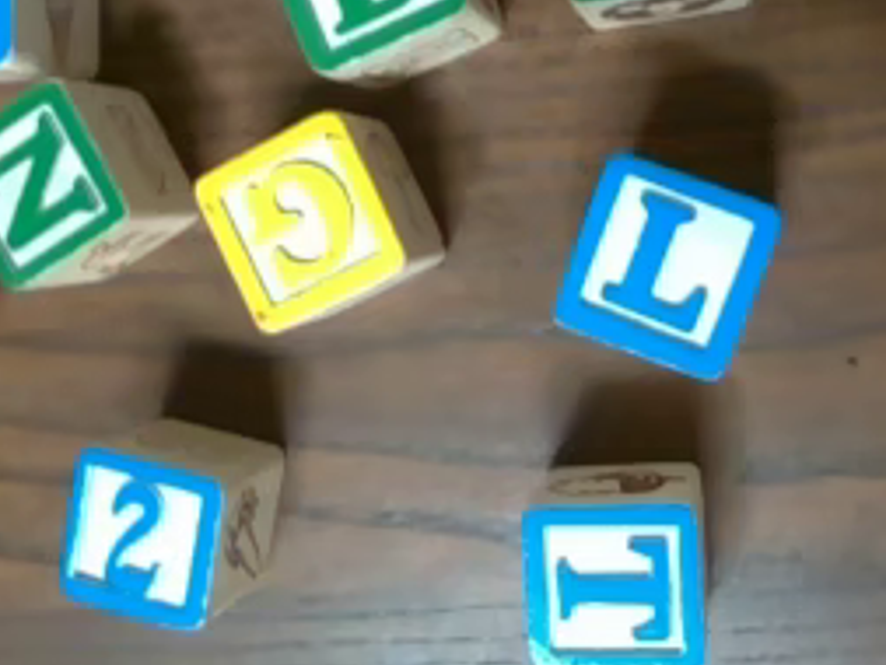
If your gaze crosses the photo side to side and lands on the blue-lettered cube @ 674,243 earlier than the yellow cube @ 316,208, which edge is it heading toward, right or left?
[A] left [B] right
Answer:
A
If this photo were rotated a quarter turn clockwise, which part would the blue-lettered cube @ 674,243 end up in, top or bottom?
[A] top [B] bottom
Answer:
B
